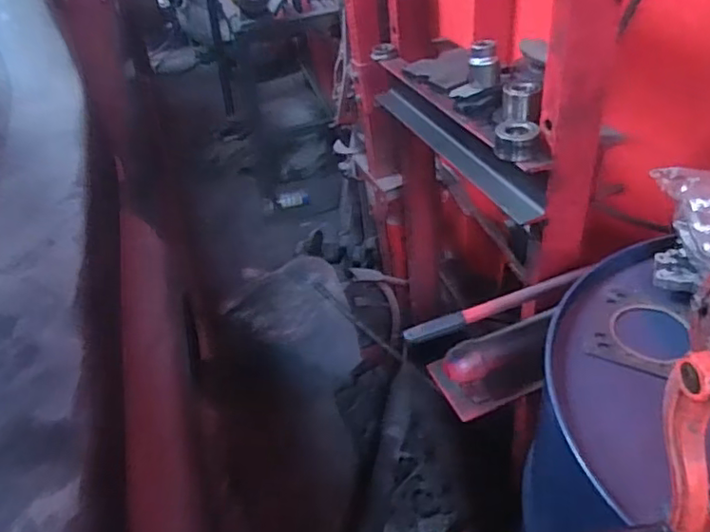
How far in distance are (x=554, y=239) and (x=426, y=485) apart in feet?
2.644

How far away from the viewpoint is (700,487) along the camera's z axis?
1.481 feet

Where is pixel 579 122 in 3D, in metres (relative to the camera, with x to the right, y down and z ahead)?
(0.315, -0.202, 0.851)

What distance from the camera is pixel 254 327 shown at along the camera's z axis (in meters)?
1.814

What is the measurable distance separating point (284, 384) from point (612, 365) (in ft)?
3.887

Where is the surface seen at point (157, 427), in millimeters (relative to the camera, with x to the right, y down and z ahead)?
(-189, 154, 578)

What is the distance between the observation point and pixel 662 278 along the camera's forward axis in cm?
75.7

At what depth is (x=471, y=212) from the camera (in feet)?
5.789

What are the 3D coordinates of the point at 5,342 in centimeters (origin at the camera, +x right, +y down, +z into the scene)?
(-27.1, 5.9, 46.8)

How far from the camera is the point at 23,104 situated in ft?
2.410

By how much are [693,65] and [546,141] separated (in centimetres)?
43.1

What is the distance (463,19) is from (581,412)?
1273 millimetres

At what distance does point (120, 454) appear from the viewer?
486mm

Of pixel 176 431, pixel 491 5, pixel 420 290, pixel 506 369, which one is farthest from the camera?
pixel 420 290

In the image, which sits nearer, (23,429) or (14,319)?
(23,429)

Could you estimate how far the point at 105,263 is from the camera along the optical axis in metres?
0.628

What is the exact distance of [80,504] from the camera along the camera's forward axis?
398 mm

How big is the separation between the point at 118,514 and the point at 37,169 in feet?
1.251

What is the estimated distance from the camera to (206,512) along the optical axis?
605 millimetres

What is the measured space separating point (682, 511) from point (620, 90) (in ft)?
3.093

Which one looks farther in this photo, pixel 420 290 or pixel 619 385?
pixel 420 290

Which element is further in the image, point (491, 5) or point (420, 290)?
point (420, 290)

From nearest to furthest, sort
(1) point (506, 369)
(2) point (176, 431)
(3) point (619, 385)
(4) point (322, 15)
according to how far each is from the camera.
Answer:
(2) point (176, 431)
(3) point (619, 385)
(1) point (506, 369)
(4) point (322, 15)
